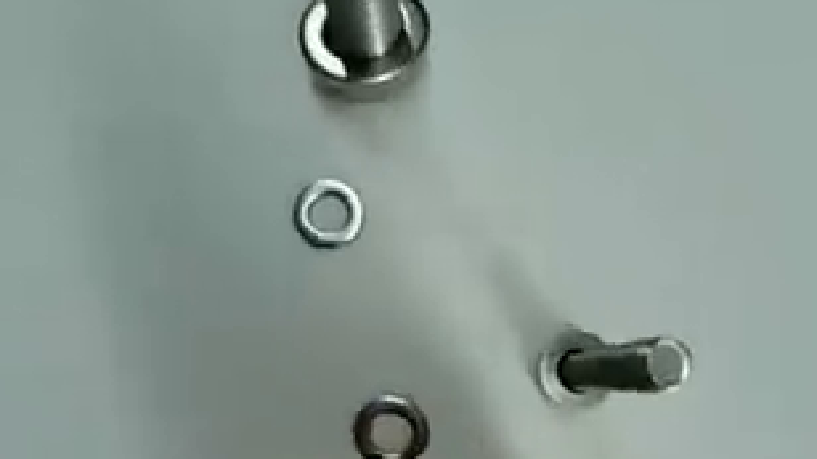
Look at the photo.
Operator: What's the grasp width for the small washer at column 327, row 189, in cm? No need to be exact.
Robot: 2 cm.
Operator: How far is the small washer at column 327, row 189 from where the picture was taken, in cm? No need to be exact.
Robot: 15 cm.
